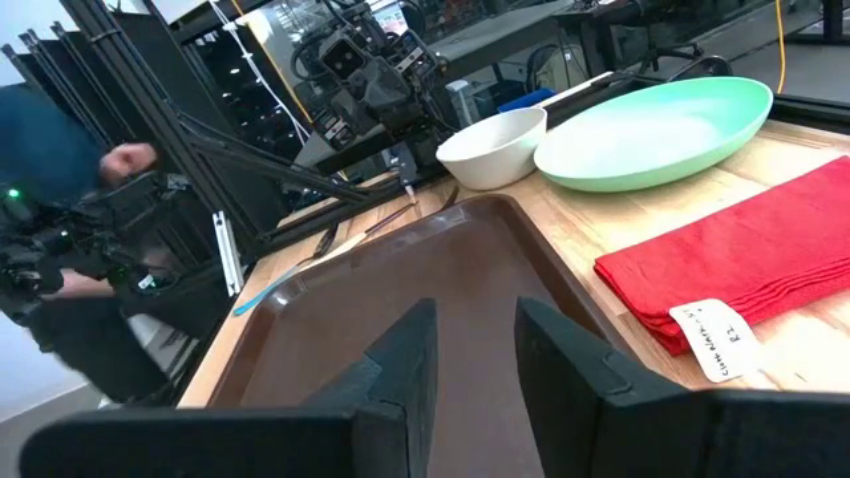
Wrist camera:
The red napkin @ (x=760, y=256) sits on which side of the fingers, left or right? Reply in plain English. Should be right.
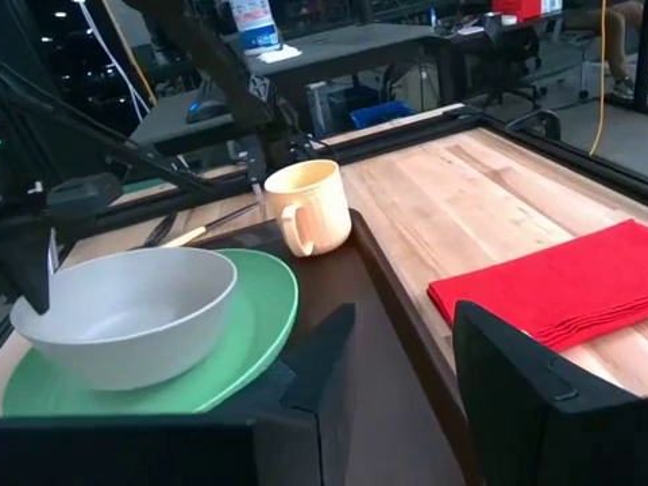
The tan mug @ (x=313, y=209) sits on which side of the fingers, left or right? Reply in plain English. Should be left.
